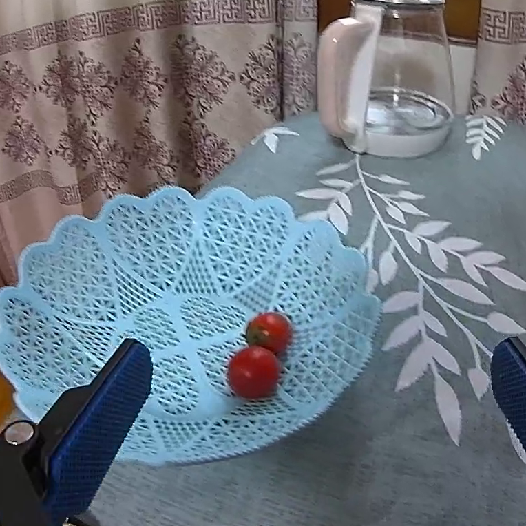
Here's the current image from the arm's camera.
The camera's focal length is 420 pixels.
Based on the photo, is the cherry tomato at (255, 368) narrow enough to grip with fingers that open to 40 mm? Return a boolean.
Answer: true
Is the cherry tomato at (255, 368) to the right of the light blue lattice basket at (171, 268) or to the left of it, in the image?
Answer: right
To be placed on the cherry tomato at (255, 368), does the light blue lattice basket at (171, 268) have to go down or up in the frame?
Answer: down
